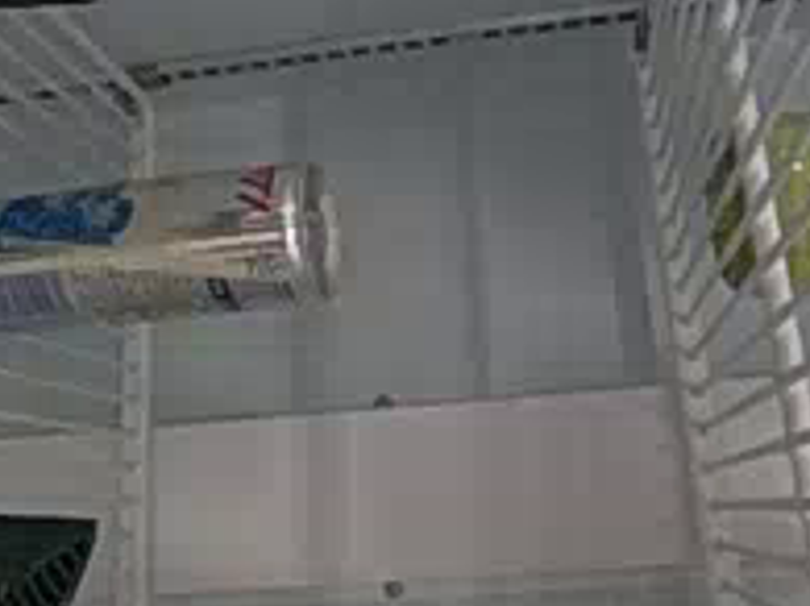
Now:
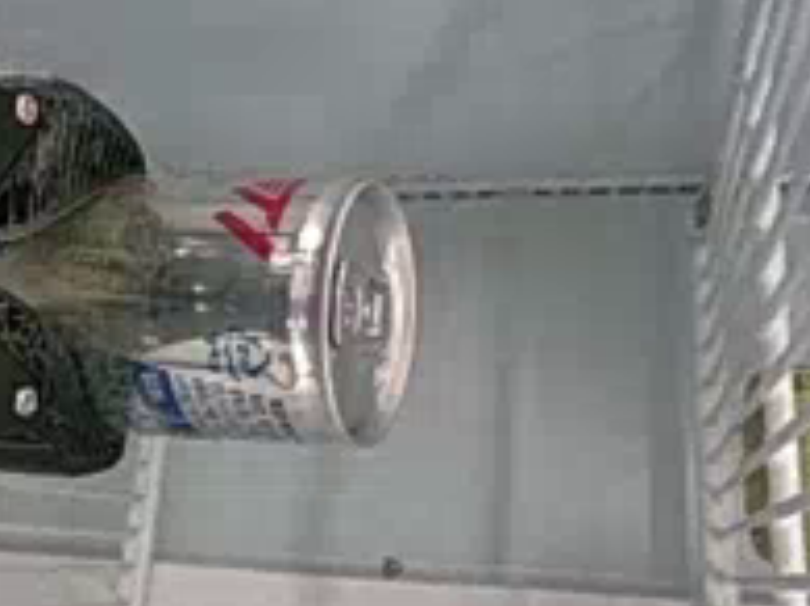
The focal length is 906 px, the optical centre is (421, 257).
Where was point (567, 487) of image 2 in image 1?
[539, 308]
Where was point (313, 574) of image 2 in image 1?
[310, 415]
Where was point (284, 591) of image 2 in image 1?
[284, 433]
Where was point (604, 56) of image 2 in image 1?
out of view
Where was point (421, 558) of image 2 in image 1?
[409, 392]
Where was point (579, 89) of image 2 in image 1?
out of view
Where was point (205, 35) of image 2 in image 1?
out of view
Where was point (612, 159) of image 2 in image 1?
out of view
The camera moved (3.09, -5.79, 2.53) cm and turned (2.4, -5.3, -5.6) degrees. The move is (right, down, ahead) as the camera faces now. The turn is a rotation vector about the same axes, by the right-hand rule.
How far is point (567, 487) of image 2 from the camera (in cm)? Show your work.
Match in image 1: (539, 308)
Lens distortion: small
With the camera's turn undone = (539, 308) rotated by (-2.4, 5.3, 5.6) degrees = (618, 363)
Shift in y = 363 − 487 = -124 px
Pixels from centre = 363 − 257 = 106 px
Depth = (focal length × move down − pixels from centre × move ahead) / shift = (906 × (-5.79) − 106 × 2.53) / (-124) = (-5245.74 − 268.18) / (-124) = -5513.92 / (-124) = 44.5 cm
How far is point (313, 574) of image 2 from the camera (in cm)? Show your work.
Match in image 1: (310, 415)
Lens distortion: small
With the camera's turn undone = (310, 415) rotated by (-2.4, 5.3, 5.6) degrees = (377, 445)
Shift in y = 445 − 574 = -129 px
Pixels from centre = 445 − 257 = 188 px
Depth = (focal length × move down − pixels from centre × move ahead) / shift = (906 × (-5.79) − 188 × 2.53) / (-129) = (-5245.74 − 475.64) / (-129) = -5721.38 / (-129) = 44.4 cm
